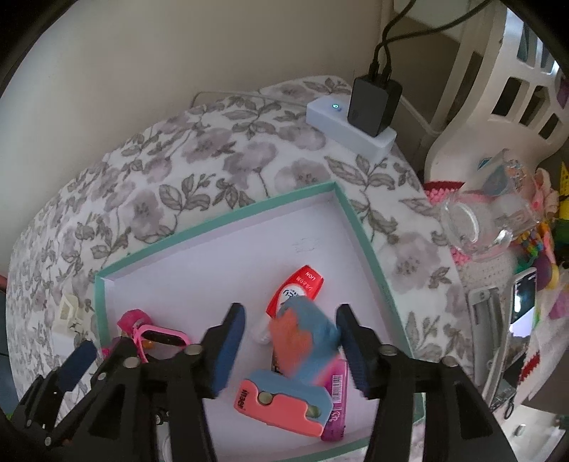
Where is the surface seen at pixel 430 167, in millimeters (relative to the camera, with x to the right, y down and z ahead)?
(175, -103, 214)

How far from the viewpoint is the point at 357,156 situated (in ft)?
0.780

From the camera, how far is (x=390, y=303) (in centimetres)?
15.9

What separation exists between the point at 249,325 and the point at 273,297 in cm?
3.6

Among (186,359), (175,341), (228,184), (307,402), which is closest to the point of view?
(186,359)

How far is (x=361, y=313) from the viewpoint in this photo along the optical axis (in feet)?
0.589

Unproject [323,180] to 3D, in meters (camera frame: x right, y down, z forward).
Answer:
(0.038, -0.077, 0.229)

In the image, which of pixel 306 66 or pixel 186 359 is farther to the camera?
pixel 306 66

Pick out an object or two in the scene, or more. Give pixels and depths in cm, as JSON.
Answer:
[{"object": "white power strip", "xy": [350, 130], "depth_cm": 21.8}]

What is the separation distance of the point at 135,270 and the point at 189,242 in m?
0.084

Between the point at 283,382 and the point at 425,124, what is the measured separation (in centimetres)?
37.2

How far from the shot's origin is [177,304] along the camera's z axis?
0.194 metres

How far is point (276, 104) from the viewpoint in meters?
0.283

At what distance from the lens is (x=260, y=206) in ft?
0.634

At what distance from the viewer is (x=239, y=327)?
0.103 m

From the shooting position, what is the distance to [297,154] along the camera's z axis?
0.243m

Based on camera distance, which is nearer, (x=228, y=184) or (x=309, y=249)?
(x=309, y=249)

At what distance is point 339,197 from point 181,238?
6.17 inches
